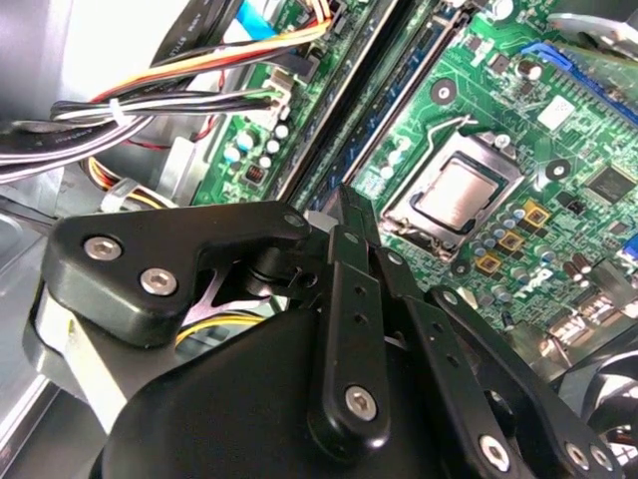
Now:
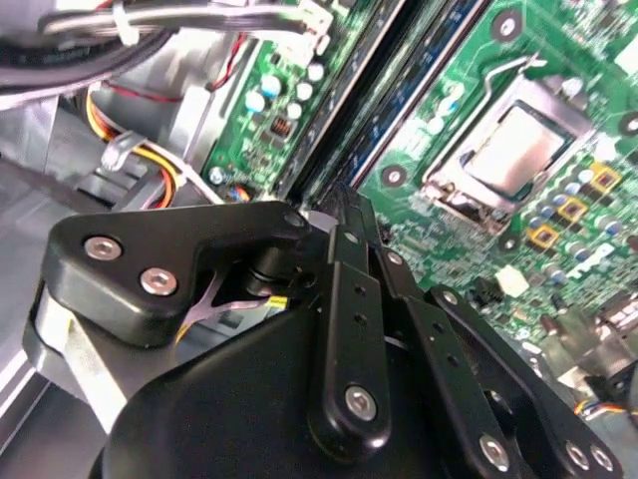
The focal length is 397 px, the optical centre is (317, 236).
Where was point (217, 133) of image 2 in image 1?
[201, 175]
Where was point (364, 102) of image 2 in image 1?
[325, 152]
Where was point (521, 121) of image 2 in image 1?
[461, 168]
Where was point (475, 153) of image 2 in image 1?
[423, 194]
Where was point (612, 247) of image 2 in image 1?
[551, 272]
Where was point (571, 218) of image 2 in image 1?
[511, 248]
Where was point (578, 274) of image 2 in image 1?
[524, 295]
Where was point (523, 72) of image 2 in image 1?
[459, 129]
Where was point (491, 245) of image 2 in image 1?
[445, 270]
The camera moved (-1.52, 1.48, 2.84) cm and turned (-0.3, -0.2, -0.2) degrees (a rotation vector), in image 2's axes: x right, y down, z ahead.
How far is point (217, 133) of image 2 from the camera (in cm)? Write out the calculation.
In image 1: (201, 175)
Lens distortion: small
Without the rotation = (201, 175) rotated by (0.3, 0.2, 0.2) degrees = (203, 173)
Shift in y = 173 - 133 = 40 px
Pixels from centre = 173 - 236 = -63 px
Depth = (focal length * move down - pixels from centre * move ahead) / shift = (397 * 1.48 - (-63) * 2.84) / 40 = (587.56 - (-178.92)) / 40 = 766.48 / 40 = 19.2 cm
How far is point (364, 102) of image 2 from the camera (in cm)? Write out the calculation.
In image 1: (325, 152)
Lens distortion: small
Without the rotation = (325, 152) rotated by (0.3, 0.2, 0.2) degrees = (327, 150)
Shift in y = 150 - 102 = 48 px
Pixels from centre = 150 - 236 = -86 px
Depth = (focal length * move down - pixels from centre * move ahead) / shift = (397 * 1.48 - (-86) * 2.84) / 48 = (587.56 - (-244.24)) / 48 = 831.8 / 48 = 17.3 cm
